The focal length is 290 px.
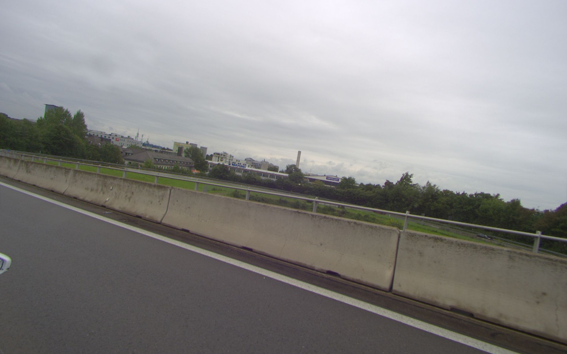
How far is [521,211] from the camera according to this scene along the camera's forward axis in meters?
74.7

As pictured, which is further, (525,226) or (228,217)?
(525,226)

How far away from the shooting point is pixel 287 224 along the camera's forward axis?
607 centimetres

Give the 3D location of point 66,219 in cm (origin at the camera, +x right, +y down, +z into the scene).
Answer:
(-540, 83, 722)

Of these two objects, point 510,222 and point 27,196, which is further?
point 510,222

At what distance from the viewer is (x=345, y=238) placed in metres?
5.39

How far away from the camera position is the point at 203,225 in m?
7.19

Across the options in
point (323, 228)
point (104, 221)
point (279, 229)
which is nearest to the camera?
point (323, 228)

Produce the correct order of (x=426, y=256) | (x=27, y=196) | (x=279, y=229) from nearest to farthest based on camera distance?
(x=426, y=256) → (x=279, y=229) → (x=27, y=196)

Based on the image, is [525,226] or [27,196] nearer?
[27,196]

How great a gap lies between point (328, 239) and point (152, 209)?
5.37 metres

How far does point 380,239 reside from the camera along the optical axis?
5.06m

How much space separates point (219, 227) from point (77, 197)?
6.86m

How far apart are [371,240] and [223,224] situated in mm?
3476

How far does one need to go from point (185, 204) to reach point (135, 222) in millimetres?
1832

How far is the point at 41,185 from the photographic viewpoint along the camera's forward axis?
12.4 metres

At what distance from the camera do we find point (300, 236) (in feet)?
19.2

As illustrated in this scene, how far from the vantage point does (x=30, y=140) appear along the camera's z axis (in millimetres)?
70497

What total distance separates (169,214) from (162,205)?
17.9 inches

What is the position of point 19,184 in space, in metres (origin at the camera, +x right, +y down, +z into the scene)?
(-12.17, 0.00, 13.38)

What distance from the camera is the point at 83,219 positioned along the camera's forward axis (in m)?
7.58

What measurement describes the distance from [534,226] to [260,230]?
285ft

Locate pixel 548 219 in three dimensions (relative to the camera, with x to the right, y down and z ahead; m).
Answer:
(61.10, 7.74, 67.49)
